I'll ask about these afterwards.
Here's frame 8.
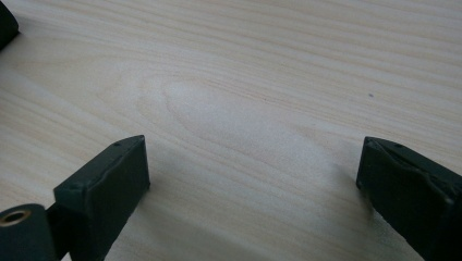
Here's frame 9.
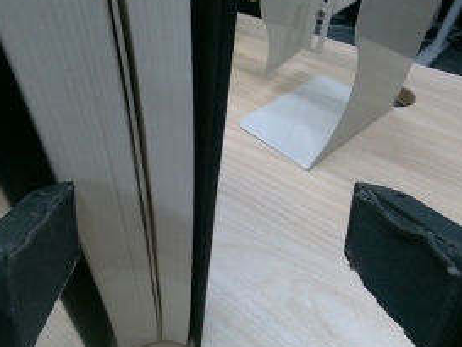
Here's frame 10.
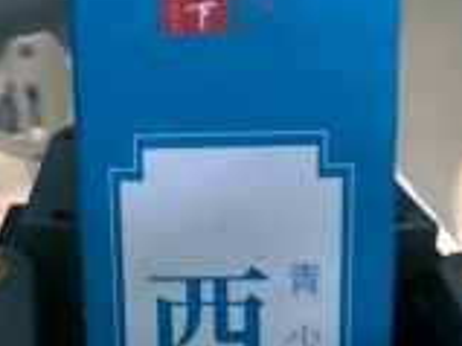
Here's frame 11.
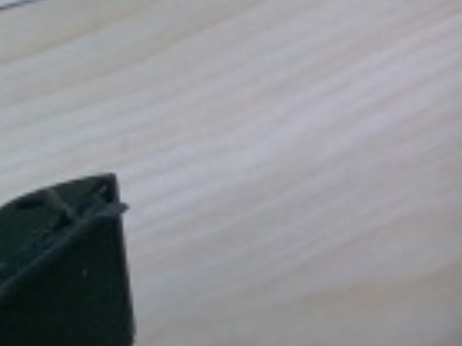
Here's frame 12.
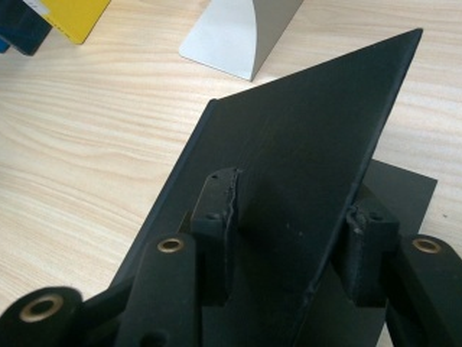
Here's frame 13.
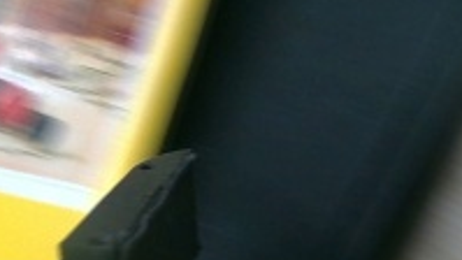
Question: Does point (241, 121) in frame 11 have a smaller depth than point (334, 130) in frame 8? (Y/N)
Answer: N

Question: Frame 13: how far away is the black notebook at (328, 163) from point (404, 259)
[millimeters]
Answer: 42mm

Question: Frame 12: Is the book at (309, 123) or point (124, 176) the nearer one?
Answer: the book at (309, 123)

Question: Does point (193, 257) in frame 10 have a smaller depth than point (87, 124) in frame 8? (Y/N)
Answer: Y

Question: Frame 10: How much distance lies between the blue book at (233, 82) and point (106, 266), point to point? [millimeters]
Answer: 24mm

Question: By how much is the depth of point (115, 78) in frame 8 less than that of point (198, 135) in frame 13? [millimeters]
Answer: 27mm

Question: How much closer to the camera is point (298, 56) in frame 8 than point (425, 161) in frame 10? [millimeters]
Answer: 350mm

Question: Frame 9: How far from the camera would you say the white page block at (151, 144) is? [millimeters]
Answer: 91mm

